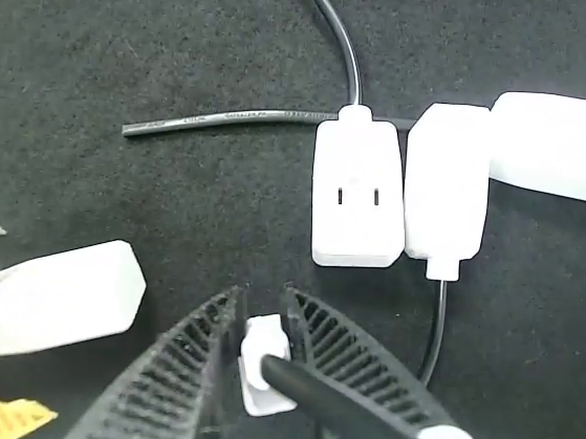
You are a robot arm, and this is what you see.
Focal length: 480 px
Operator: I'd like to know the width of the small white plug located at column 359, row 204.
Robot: 29 millimetres
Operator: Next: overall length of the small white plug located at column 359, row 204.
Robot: 58 millimetres
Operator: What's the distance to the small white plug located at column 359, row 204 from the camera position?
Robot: 154 millimetres
